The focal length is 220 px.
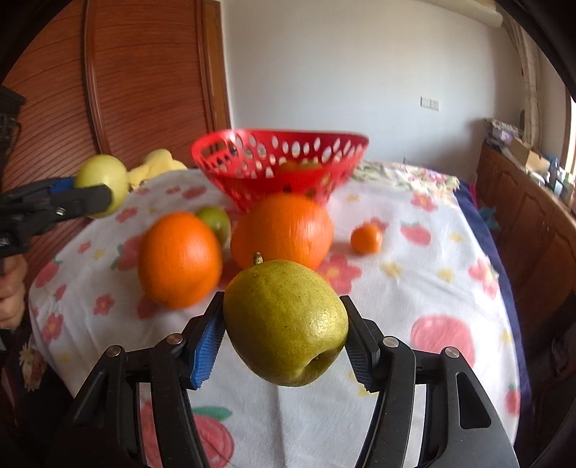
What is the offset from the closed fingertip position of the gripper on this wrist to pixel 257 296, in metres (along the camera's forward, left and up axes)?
(-0.043, 0.011, 0.013)

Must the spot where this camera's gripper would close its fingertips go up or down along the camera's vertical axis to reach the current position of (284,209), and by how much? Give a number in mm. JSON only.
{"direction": "up", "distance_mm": 59}

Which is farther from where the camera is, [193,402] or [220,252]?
[220,252]

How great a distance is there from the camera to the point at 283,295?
3.35 inches

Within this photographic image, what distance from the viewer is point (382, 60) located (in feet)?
4.066

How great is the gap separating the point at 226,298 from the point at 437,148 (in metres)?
2.143

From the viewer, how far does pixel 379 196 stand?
34.1 cm

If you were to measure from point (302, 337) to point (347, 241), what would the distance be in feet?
0.647

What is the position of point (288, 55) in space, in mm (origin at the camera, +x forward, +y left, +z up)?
(1499, -58, 1647)

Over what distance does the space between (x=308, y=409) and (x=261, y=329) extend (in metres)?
0.095

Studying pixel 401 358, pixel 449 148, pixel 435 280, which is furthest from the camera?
pixel 449 148

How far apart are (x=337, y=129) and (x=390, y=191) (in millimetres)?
1745

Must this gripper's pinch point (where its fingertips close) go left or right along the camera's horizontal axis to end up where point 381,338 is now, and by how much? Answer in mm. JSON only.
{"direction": "right", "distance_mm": 39}

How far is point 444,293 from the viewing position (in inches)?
7.08

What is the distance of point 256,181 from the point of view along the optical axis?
0.206 metres

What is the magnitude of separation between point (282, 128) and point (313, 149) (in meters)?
1.888

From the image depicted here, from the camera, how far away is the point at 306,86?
165.2 cm

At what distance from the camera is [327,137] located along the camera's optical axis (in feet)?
1.135

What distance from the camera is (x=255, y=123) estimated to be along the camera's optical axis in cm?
207.8

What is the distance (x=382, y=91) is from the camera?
4.660 feet

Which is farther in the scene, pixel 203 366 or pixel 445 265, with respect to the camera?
pixel 445 265

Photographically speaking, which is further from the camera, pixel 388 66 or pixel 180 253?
pixel 388 66

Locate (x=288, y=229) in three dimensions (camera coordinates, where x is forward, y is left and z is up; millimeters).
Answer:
(172, -5, 6)

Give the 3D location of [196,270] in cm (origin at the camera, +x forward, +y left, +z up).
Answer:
(16.2, 6.7, -2.6)

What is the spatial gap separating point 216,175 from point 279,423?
227 millimetres

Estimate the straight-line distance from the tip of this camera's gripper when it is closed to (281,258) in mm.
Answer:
48

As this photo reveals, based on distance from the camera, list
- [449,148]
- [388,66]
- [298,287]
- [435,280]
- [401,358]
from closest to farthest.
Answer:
1. [401,358]
2. [298,287]
3. [435,280]
4. [388,66]
5. [449,148]
